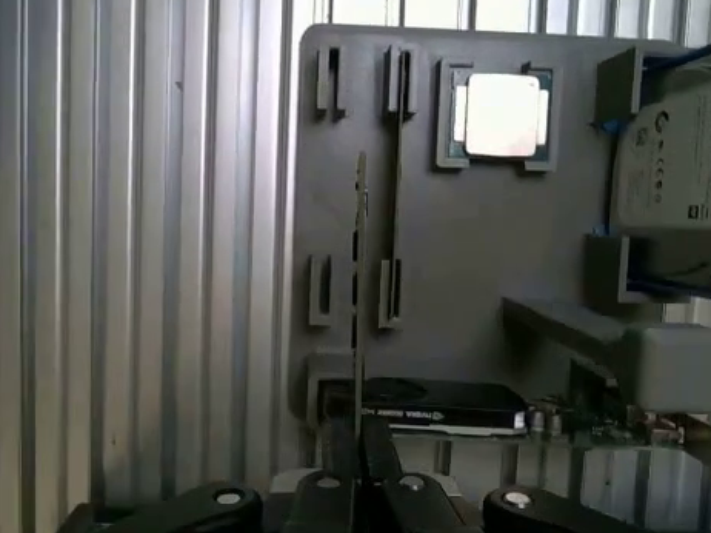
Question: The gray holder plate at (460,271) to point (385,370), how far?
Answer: 68 mm

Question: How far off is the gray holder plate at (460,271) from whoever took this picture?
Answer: 339 mm

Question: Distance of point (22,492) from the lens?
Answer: 330 mm

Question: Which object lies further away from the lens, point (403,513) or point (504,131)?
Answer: point (504,131)

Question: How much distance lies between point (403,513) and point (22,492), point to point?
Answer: 317 mm

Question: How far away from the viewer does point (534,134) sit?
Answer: 324 mm

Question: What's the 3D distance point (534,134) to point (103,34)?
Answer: 238 mm

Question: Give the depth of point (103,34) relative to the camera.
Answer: 319 mm

